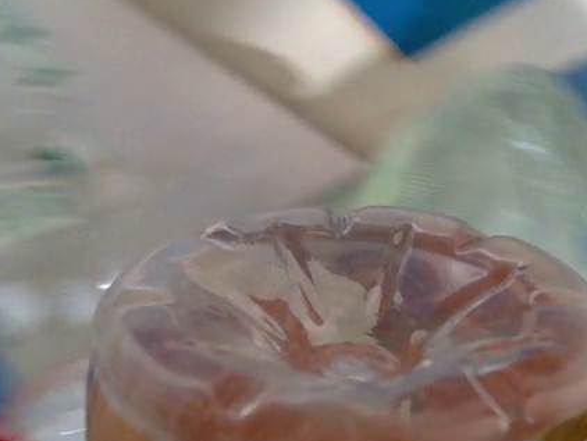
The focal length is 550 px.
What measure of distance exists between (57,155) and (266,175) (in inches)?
9.57

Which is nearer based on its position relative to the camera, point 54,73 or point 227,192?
point 54,73

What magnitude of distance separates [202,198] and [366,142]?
311 mm

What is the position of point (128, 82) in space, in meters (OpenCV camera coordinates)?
(-0.135, -0.113, 0.475)

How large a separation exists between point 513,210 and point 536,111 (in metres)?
0.069

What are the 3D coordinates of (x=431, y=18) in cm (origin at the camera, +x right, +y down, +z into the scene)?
(13.9, -20.1, 55.0)

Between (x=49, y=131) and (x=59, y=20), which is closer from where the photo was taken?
(x=49, y=131)

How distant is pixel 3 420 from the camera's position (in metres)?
0.275

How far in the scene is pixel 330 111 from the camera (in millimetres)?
675

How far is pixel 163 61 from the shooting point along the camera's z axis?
0.515 m

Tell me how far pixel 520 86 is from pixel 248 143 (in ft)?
1.029

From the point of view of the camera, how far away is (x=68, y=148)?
360 mm

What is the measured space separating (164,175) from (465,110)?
26.9cm

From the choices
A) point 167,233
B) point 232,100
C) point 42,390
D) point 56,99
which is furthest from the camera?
point 232,100

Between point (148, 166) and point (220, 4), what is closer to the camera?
point (148, 166)

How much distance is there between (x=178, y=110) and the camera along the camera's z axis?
1.661 feet

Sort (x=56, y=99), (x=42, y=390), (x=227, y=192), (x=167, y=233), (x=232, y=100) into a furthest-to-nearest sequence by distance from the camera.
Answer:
(x=232, y=100) → (x=227, y=192) → (x=167, y=233) → (x=56, y=99) → (x=42, y=390)

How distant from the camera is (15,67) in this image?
13.13 inches

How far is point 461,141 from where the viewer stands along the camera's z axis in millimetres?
265

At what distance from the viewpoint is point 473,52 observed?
58.8 centimetres

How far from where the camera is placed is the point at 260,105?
605 mm

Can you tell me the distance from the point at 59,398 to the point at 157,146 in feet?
0.780

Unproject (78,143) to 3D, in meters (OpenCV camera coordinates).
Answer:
(-0.135, -0.048, 0.365)
